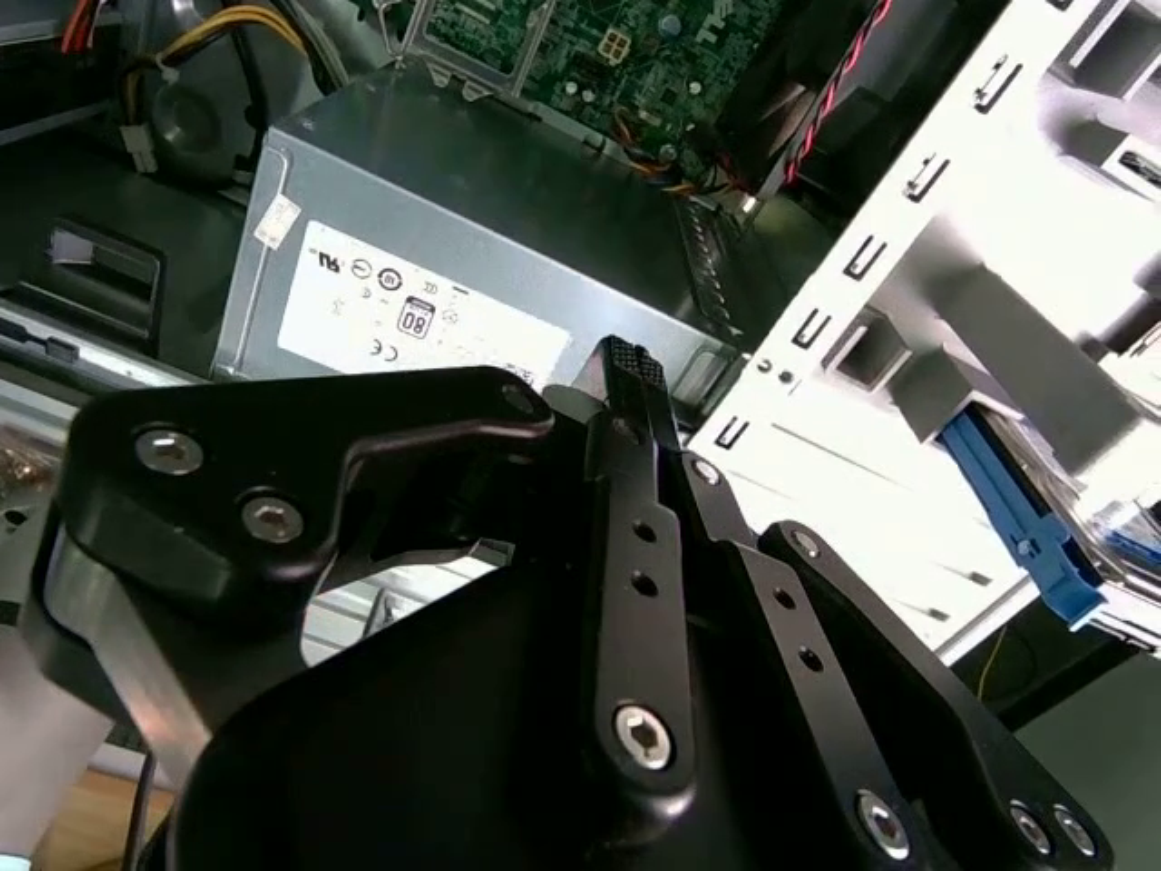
Measured across, the disk near (1020, 523) comes to 2.2 centimetres.
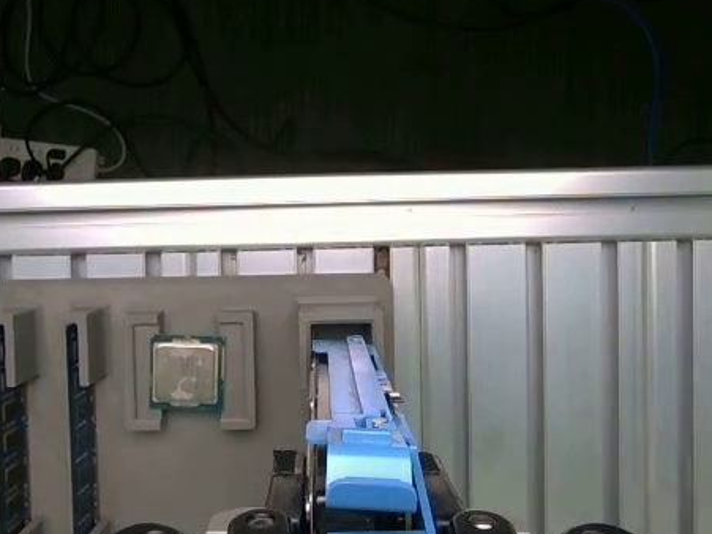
Measured across, the square processor chip near (187, 373) comes to 3.5 centimetres.
